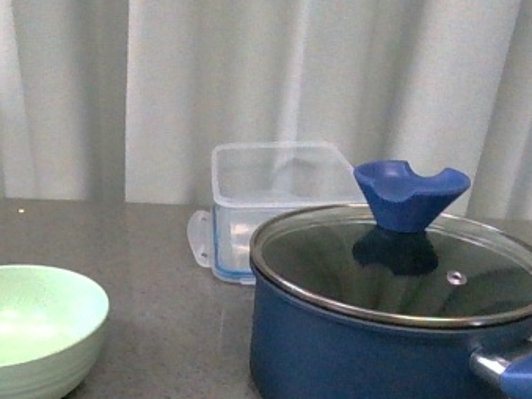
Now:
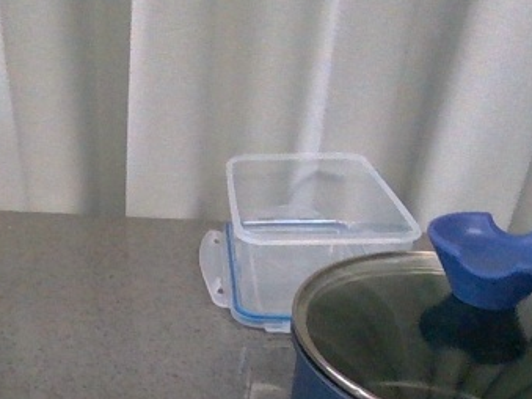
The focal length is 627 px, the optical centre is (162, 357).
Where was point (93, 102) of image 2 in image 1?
[96, 100]
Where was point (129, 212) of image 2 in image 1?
[128, 198]
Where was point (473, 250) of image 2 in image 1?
[390, 186]
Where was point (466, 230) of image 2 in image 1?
[386, 172]
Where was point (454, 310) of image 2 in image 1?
[377, 235]
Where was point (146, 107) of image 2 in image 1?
[142, 103]
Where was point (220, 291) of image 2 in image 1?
[204, 255]
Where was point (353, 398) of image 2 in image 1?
[295, 297]
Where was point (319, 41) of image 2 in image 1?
[293, 44]
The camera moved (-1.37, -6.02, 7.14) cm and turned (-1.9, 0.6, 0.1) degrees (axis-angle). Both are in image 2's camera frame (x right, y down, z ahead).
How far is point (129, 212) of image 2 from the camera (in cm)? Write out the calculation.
Match in image 1: (128, 198)
Lens distortion: small
With the camera's turn undone = (128, 198) rotated by (1.9, -0.6, -0.1) degrees = (121, 176)
Parallax in y = 176 − 212 = -36 px
Pixels from centre = 176 − 357 = -181 px
Depth = (focal length × move down − pixels from centre × move ahead) ÷ parallax = (627 × (-6.02) − (-181) × 7.14) ÷ (-36) = (-3774.54 − (-1292.34)) ÷ (-36) = -2482.2 ÷ (-36) = 68.9 cm
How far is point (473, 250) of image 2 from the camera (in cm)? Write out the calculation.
Match in image 1: (390, 186)
Lens distortion: small
With the camera's turn undone = (390, 186) rotated by (1.9, -0.6, -0.1) degrees = (384, 164)
Parallax in x = 384 − 473 = -89 px
Pixels from centre = 384 − 162 = 222 px
Depth = (focal length × move right − pixels from centre × move ahead) ÷ parallax = (627 × (-1.37) − 222 × 7.14) ÷ (-89) = (-858.99 − 1585.08) ÷ (-89) = -2444.07 ÷ (-89) = 27.5 cm
